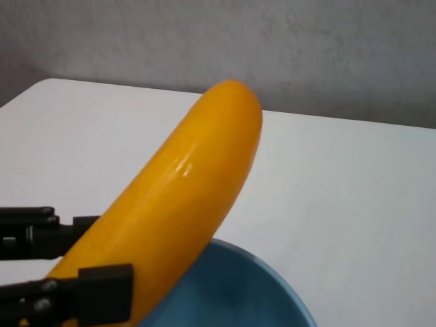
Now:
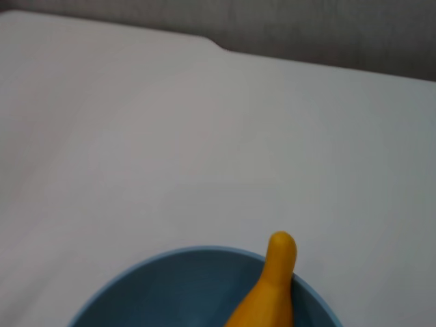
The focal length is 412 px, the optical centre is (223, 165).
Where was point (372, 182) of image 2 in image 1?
[393, 231]
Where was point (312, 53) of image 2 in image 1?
[327, 106]
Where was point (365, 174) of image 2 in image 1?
[386, 223]
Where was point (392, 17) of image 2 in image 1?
[400, 72]
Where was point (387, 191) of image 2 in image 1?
[408, 240]
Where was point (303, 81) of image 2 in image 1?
[321, 134]
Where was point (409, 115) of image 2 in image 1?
[423, 164]
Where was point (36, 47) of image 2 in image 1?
[73, 113]
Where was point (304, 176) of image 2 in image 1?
[328, 227]
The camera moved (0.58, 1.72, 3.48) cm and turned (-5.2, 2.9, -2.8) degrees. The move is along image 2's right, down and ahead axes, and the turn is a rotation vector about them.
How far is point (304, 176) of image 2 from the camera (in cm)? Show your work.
Match in image 1: (328, 227)
Lens distortion: small
Without the rotation = (328, 227) rotated by (5.2, -2.9, 2.8) degrees = (303, 193)
Shift in y = 193 - 176 = 17 px
Pixels from centre = 193 - 165 = 28 px
Depth = (focal length × move down - pixels from centre × move ahead) / shift = (412 × 1.72 - 28 × 3.48) / 17 = (708.64 - 97.44) / 17 = 611.2 / 17 = 36.0 cm
